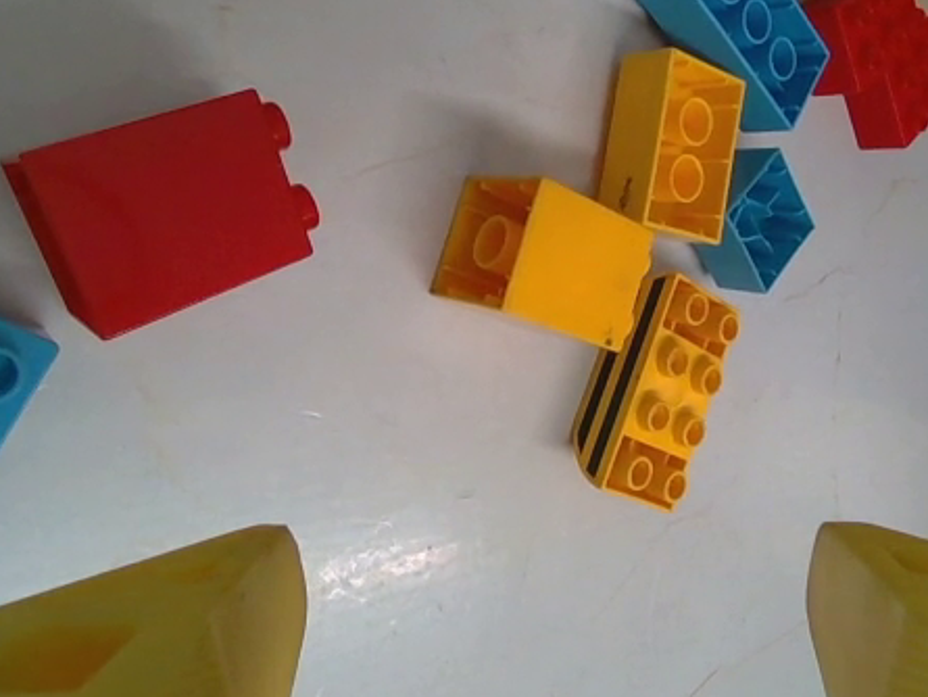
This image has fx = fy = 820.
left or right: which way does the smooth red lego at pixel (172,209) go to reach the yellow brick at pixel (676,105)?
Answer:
right
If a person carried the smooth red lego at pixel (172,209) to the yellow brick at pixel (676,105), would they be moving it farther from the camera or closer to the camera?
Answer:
farther
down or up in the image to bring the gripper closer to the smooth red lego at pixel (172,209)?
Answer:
up
